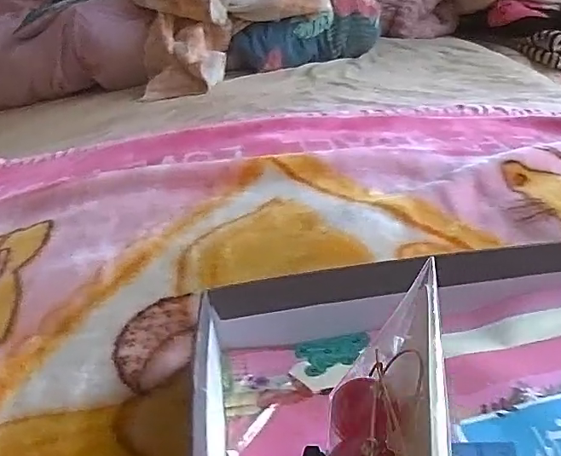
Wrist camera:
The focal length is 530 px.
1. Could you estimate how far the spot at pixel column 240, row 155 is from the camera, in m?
roughly 0.490 m
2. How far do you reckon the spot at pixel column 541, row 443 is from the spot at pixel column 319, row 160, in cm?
roughly 33.1 cm
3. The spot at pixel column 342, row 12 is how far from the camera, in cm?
roughly 102.6 cm
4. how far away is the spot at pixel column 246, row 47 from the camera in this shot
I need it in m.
roughly 1.016 m
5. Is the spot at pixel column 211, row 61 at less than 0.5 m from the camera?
no
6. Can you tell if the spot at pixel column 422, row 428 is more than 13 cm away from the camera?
no
